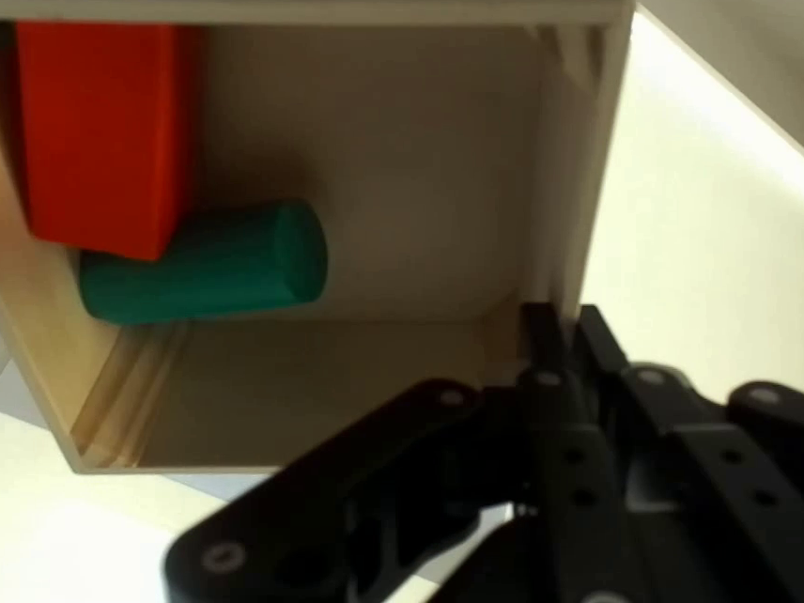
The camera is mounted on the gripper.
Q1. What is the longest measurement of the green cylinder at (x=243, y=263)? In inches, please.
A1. ~2.7 in.

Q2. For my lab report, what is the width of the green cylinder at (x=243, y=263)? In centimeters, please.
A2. ~2.8 cm.

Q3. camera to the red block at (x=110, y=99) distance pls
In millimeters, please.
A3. ~154 mm.

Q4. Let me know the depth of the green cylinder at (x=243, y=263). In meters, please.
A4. ~0.182 m.

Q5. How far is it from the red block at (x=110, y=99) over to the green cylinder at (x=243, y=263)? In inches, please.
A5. ~2.0 in.

